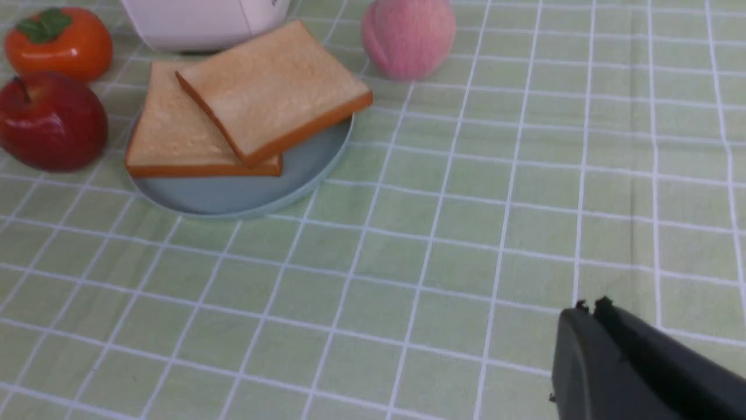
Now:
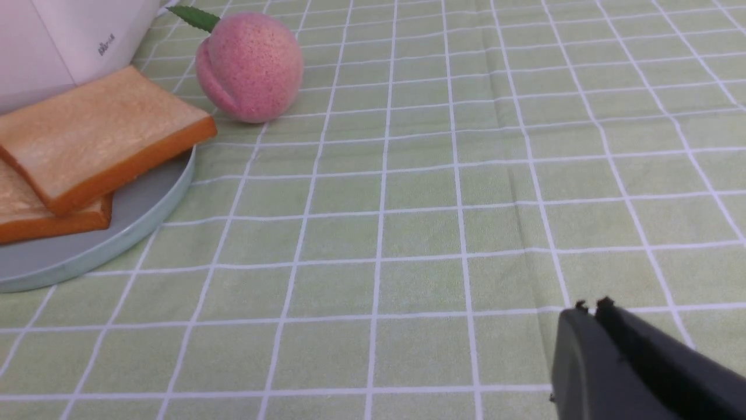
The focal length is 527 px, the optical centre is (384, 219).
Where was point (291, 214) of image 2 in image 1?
[430, 190]
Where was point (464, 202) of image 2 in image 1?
[584, 207]
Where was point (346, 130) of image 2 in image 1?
[484, 109]
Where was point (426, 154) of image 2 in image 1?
[556, 149]
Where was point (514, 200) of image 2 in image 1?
[631, 214]
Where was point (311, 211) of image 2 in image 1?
[447, 190]
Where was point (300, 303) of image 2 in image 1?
[434, 275]
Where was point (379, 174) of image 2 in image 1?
[510, 163]
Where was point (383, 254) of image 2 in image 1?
[506, 245]
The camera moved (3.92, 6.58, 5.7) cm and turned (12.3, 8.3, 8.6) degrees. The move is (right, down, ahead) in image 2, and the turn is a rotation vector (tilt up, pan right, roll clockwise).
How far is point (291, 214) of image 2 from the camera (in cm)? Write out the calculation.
Same point in image 1: (430, 190)
Lens distortion: small
With the camera's turn undone = (430, 190) rotated by (-12.3, -8.3, -8.6) degrees = (357, 303)
Disparity in y = 303 - 214 = 89 px
Pixels from centre = 303 - 219 = 84 px
Depth = (focal length · move down - pixels from centre · move ahead) / disparity = (527 · 6.58 - 84 · 5.7) / 89 = (3467.66 - 478.8) / 89 = 2988.86 / 89 = 33.6 cm
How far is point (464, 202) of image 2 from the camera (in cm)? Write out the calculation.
Same point in image 1: (584, 207)
Lens distortion: small
With the camera's turn undone = (584, 207) rotated by (-12.3, -8.3, -8.6) degrees = (507, 296)
Disparity in y = 296 - 202 = 94 px
Pixels from centre = 296 - 219 = 77 px
Depth = (focal length · move down - pixels from centre · move ahead) / disparity = (527 · 6.58 - 77 · 5.7) / 94 = (3467.66 - 438.9) / 94 = 3028.76 / 94 = 32.2 cm
